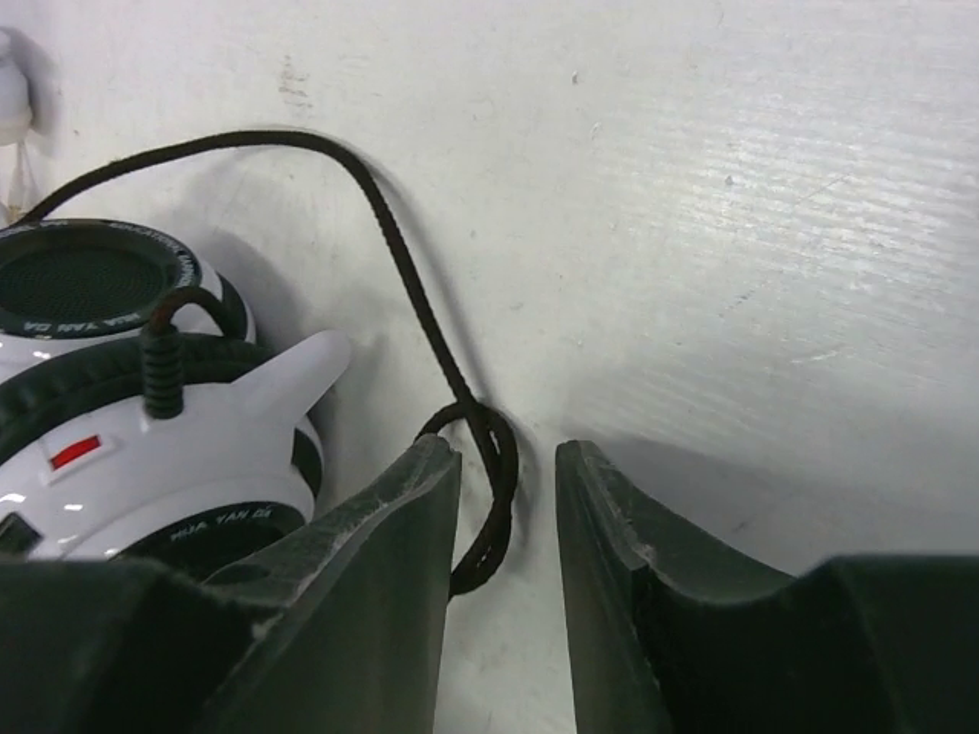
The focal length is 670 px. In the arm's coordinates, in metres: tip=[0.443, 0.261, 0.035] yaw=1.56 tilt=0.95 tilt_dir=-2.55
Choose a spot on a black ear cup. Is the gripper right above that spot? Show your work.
Black ear cup: at (87, 378)
Going straight down, the gripper lands at: (556, 430)
Error right in the picture ≈ -0.087 m
Error up in the picture ≈ 0.013 m
Picture right, in the arm's axes = (cos(yaw), sin(yaw)) = (cos(1.56), sin(1.56)) = (0.011, 1.000)
Picture up, in the arm's axes = (-sin(yaw), cos(yaw)) = (-1.000, 0.011)
Move = error right · picture right + error up · picture up = -0.087 · (0.011, 1.000) + 0.013 · (-1.000, 0.011) = (-0.014, -0.087) m
Goal = tip + move = (0.443, 0.261) + (-0.014, -0.087) = (0.429, 0.174) m
Length of the move = √((-0.014)² + (-0.087)²) = 0.088 m
Lined up (within 0.02 m)? 0.088 ≥ 0.02, so no
